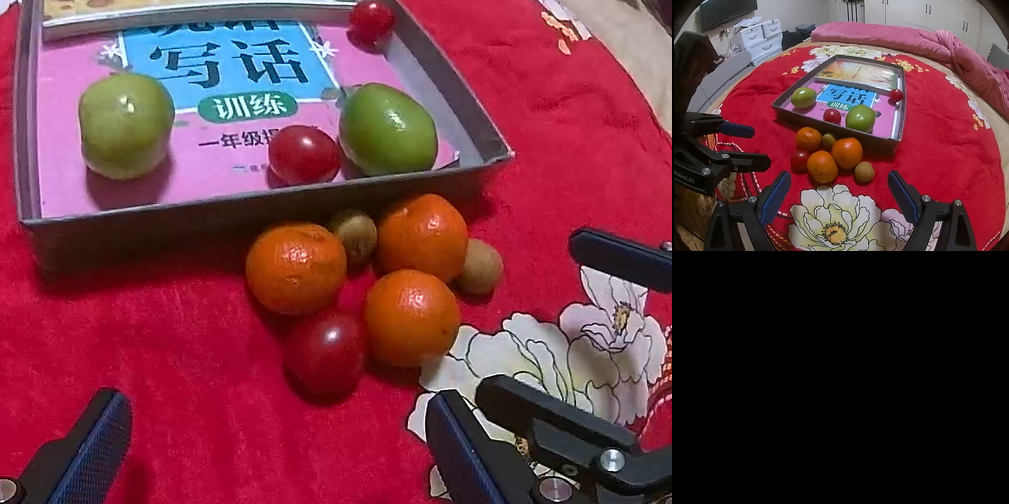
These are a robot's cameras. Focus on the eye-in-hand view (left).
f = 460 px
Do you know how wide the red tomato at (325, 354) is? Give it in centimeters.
Approx. 3.1 cm
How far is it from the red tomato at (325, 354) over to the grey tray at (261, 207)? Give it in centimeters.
Approx. 5.9 cm
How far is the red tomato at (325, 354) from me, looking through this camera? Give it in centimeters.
Approx. 16.6 cm
